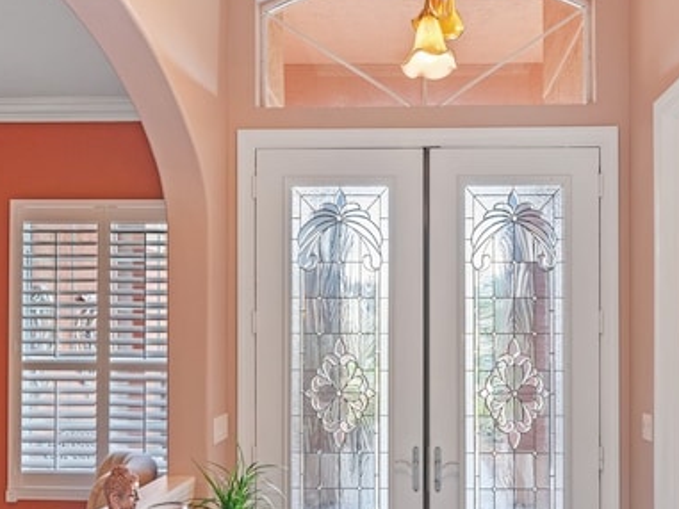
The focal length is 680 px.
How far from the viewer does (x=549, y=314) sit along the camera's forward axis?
3132 millimetres

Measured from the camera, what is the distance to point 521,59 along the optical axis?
3345 millimetres

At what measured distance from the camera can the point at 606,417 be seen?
3.03 meters

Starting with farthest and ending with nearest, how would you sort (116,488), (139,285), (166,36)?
(139,285)
(166,36)
(116,488)

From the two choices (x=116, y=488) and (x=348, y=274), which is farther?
(x=348, y=274)

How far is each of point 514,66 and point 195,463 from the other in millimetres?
2372

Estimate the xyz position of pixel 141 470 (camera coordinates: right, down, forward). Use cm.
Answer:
(-84, 93, 293)

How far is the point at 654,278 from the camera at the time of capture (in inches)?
107

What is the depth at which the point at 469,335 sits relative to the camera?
316 cm

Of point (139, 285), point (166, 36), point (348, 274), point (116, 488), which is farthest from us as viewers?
point (139, 285)

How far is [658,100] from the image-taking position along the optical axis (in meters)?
2.75

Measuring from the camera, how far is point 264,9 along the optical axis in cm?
353

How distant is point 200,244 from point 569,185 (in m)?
1.72

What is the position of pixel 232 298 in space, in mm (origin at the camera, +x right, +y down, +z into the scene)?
(-504, 215, 3303)

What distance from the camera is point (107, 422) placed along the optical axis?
13.9 ft

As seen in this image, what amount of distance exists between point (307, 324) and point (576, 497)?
1.51 metres

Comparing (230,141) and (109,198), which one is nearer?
(230,141)

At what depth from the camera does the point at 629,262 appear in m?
3.08

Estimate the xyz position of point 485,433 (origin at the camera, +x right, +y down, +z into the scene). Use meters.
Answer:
(0.69, 0.85, 3.10)

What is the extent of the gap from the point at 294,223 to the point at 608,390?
1.68 m

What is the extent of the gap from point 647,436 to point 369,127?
6.21 ft

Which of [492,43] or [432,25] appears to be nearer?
[432,25]

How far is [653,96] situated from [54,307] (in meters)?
3.57
